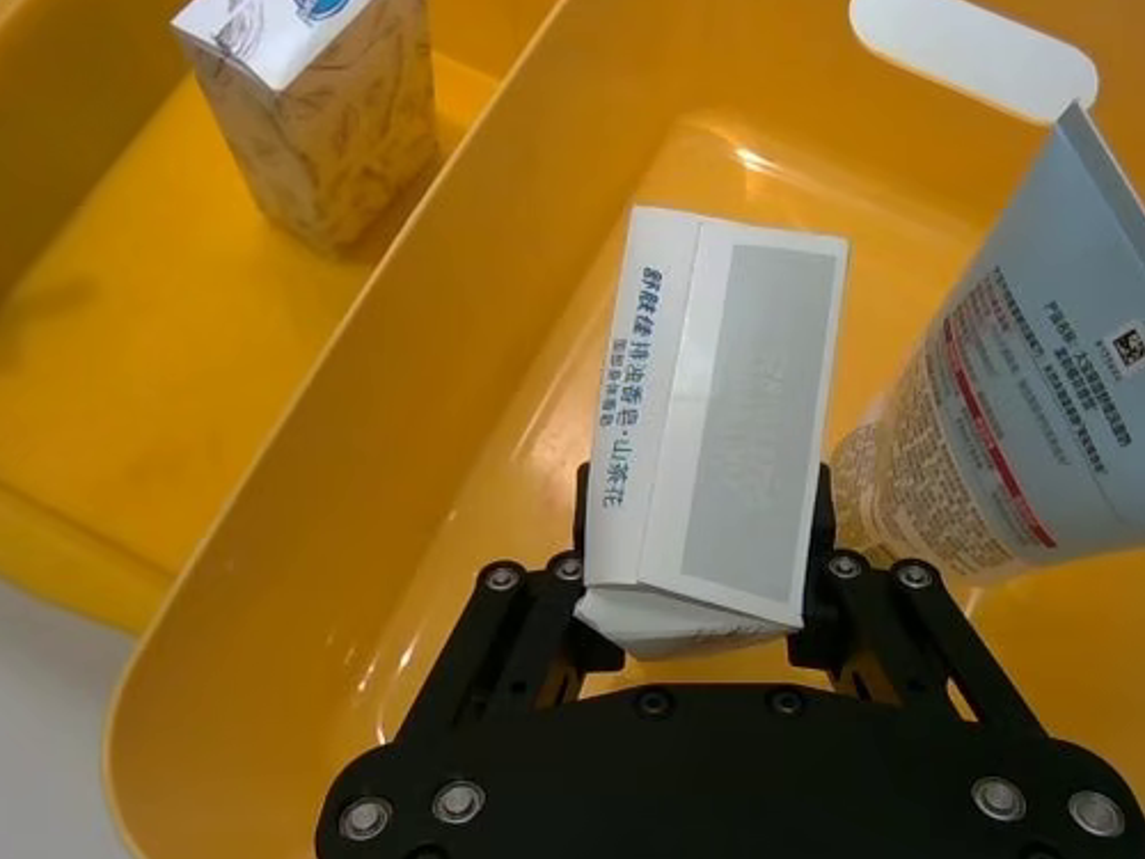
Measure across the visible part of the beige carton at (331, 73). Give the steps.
Real size: about 6.6 cm
Opposite edges: (220, 127), (426, 28)
Size in the image = sqrt((426 - 220)^2 + (127 - 28)^2) = 229 px
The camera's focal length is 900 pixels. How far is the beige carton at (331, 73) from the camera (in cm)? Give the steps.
Distance = focal length * real size / size in the image = 900 * 6.6 / 229 = 25.9 cm
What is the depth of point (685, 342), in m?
0.156
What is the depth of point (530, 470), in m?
0.299
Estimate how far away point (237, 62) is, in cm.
22.5
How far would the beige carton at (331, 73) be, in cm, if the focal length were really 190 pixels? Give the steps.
Distance = focal length * real size / size in the image = 190 * 6.6 / 229 = 5.5 cm
